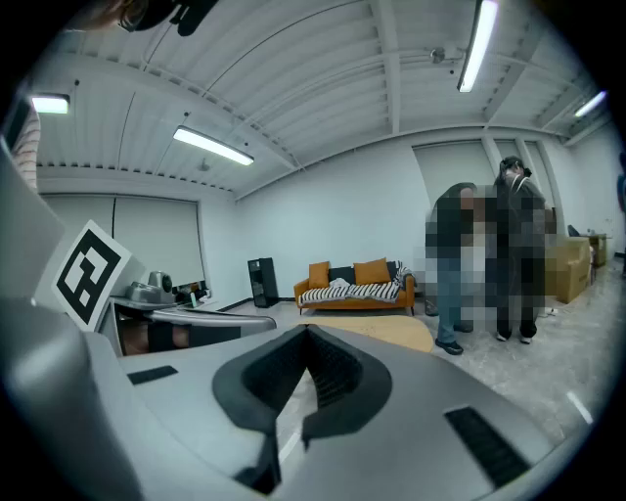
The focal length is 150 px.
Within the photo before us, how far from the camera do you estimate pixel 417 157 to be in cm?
199.6

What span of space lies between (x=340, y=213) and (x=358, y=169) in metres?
0.86

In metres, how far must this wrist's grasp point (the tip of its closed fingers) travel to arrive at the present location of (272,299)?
3.25

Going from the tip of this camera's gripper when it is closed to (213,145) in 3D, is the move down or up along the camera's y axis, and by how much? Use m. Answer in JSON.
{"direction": "up", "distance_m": 1.405}

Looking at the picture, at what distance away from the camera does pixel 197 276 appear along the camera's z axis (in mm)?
2683

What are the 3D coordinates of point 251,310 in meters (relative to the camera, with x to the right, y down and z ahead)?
(-1.221, 1.204, 2.892)

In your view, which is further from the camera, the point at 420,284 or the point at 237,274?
the point at 237,274

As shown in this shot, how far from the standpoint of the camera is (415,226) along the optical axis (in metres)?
2.05

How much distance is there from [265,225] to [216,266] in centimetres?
143.2

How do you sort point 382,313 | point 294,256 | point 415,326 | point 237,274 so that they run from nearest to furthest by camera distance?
point 415,326, point 382,313, point 294,256, point 237,274

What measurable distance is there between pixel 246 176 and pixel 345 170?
2.10 m

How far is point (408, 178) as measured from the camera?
2.02 m

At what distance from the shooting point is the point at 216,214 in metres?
3.03

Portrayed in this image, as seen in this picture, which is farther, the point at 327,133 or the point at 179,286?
the point at 179,286

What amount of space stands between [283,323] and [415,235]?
98.73 inches

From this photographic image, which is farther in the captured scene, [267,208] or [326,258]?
[267,208]

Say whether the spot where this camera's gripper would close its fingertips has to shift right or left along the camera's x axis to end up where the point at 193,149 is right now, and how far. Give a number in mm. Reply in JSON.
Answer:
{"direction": "left", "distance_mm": 1831}

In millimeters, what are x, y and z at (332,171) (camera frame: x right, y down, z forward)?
(417, -1535, 2540)

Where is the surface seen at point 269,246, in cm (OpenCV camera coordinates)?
(-90.1, -16.9, 323.1)

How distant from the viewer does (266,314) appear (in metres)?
2.59

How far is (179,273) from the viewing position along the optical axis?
2.35 m

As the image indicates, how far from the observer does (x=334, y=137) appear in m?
2.17

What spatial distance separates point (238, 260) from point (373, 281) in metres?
3.05

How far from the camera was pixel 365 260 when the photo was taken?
7.943ft

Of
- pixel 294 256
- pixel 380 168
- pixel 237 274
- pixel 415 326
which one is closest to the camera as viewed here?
pixel 415 326

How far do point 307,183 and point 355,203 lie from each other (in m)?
1.04

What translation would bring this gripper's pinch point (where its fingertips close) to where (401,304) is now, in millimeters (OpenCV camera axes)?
(1152, 586, 1512)
